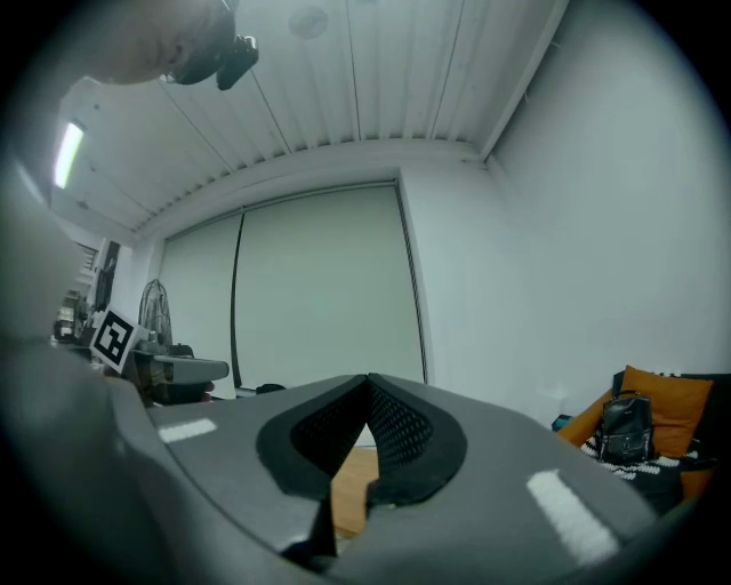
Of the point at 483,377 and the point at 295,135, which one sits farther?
the point at 295,135

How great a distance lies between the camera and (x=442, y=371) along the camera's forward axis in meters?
1.03

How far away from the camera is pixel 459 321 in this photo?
1.08 meters

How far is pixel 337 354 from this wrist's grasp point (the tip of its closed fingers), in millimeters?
1279

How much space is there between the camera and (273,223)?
1.50m

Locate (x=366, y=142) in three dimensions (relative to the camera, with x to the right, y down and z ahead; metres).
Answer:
(-0.016, -1.346, 1.287)

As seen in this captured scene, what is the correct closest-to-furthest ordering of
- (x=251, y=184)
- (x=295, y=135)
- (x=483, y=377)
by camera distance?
1. (x=483, y=377)
2. (x=295, y=135)
3. (x=251, y=184)

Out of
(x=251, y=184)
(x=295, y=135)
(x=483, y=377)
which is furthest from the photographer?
(x=251, y=184)

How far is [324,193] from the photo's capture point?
4.980ft

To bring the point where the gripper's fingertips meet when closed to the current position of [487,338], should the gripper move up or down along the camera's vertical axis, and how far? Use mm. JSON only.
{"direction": "down", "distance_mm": 291}

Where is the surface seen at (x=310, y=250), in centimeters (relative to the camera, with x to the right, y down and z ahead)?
(-50.0, -33.8, 143.0)

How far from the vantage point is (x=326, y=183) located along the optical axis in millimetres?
1456

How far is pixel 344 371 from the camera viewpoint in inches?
49.47

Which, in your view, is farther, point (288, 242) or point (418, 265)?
point (288, 242)

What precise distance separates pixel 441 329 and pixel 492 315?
409 millimetres

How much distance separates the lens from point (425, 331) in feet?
3.92

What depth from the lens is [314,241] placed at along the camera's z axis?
1441 mm

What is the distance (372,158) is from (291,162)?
75.7 centimetres

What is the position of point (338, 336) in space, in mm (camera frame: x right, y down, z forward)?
(-227, 365, 1302)

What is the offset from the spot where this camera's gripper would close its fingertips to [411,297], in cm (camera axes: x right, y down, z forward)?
(35.0, 0.9, 121.2)

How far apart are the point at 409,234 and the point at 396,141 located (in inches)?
35.89

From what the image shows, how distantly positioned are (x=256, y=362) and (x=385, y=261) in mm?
1437

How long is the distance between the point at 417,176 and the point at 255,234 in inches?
63.80

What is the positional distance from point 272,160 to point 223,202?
2.361 feet

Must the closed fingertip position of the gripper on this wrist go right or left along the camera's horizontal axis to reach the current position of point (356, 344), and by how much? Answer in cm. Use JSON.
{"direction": "left", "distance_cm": 7.7}

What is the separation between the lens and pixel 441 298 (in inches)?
43.84

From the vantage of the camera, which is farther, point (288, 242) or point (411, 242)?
point (288, 242)
